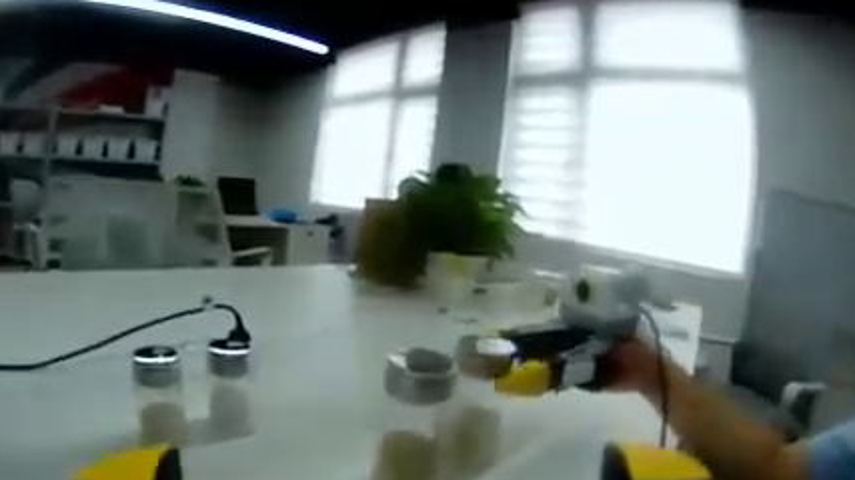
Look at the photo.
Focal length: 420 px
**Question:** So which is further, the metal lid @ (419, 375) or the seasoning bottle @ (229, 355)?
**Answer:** The seasoning bottle

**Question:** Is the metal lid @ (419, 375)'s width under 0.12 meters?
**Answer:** Yep

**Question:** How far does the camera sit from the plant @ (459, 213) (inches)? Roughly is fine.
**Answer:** 42 inches

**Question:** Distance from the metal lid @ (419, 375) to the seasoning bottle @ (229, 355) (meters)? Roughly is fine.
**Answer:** 0.18 meters

